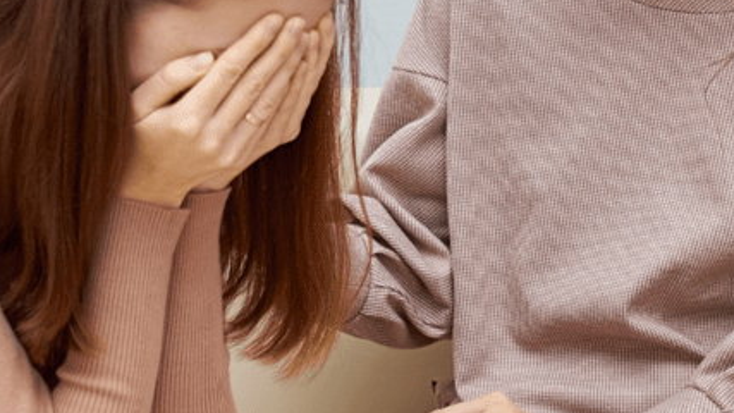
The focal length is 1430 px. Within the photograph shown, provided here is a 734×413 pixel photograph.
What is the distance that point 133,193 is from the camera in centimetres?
101

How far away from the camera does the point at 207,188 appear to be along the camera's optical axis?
1056 mm

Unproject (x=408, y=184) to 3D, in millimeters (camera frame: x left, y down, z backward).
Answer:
(-43, -22, -1475)

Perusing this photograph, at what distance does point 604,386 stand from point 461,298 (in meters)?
0.17

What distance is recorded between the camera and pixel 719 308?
139 cm

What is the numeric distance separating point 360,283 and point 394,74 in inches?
9.3

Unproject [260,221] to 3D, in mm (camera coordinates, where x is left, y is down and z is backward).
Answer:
(89, 12, -1192)

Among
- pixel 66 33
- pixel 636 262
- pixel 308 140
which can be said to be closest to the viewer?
pixel 66 33

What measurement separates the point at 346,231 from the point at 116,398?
33 centimetres

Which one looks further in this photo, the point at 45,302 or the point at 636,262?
the point at 636,262

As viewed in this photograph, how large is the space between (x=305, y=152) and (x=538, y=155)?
345mm

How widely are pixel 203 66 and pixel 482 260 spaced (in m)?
0.53

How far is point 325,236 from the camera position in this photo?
47.5 inches

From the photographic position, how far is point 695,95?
1.39 m

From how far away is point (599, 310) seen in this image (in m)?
1.37

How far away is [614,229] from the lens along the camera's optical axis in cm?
140

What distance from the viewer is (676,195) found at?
1381 millimetres

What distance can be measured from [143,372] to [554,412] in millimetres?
511

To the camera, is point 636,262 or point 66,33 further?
point 636,262

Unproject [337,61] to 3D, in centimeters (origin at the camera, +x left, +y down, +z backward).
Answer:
(2, -11, -112)

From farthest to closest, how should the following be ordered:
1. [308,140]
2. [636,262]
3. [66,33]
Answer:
[636,262]
[308,140]
[66,33]

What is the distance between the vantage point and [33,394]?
986 millimetres

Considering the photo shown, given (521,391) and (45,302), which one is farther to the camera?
(521,391)
